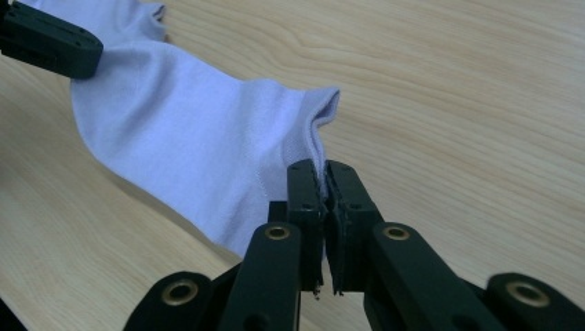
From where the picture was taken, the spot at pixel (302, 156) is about 0.115 m away.
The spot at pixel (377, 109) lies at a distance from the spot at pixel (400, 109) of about 0.015 m.
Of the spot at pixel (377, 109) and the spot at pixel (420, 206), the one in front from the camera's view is the spot at pixel (420, 206).
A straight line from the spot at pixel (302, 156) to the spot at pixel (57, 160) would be 0.196 m long.
